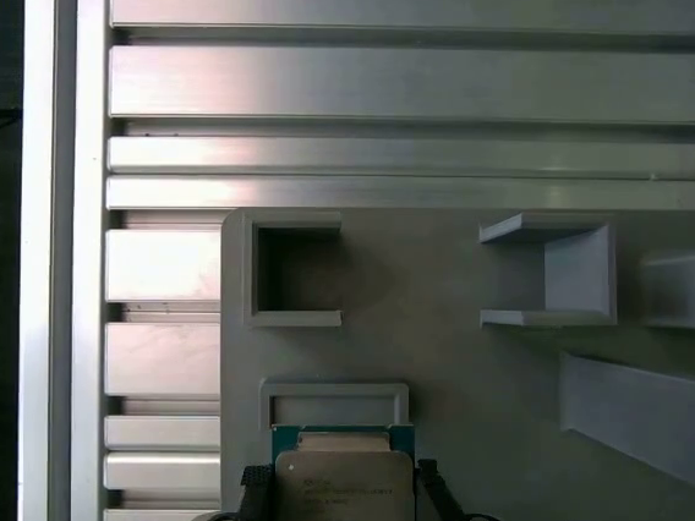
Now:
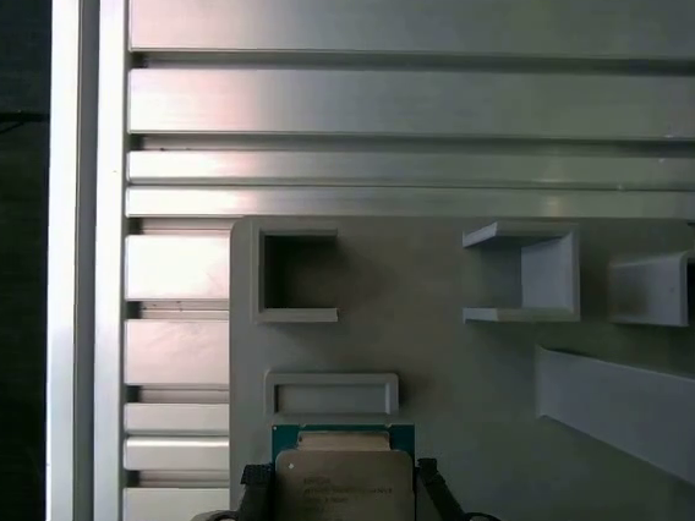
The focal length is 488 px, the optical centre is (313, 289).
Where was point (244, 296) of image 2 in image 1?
[235, 297]
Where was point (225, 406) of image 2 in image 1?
[216, 418]
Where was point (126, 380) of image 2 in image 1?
[107, 390]
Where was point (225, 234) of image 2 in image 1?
[216, 228]
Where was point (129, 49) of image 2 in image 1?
[110, 24]
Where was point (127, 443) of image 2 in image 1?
[108, 459]
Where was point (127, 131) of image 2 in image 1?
[108, 114]
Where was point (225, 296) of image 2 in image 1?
[216, 297]
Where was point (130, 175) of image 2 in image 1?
[111, 163]
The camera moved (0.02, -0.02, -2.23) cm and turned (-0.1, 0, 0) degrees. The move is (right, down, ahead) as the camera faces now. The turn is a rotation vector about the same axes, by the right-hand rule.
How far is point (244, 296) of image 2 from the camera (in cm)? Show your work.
Same point in image 1: (235, 297)
Lens distortion: small
With the camera's turn undone = (235, 297) rotated by (0.1, 0, 0) degrees = (235, 296)
Disparity in x = 235 - 244 = -9 px, too small to triangulate
Estimated depth ~ 22.3 cm
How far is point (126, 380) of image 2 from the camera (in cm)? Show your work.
Same point in image 1: (107, 390)
Lens distortion: small
With the camera's turn undone = (107, 390) rotated by (0.1, 0, 0) degrees = (107, 389)
Disparity in x = 107 - 126 = -19 px
Pixels from centre = 107 - 313 = -206 px
Depth = (focal length * move right - pixels from centre * move ahead) / disparity = (488 * 0.02 - (-206) * (-2.23)) / (-19) = (9.76 - 459.38) / (-19) = -449.62 / (-19) = 23.7 cm
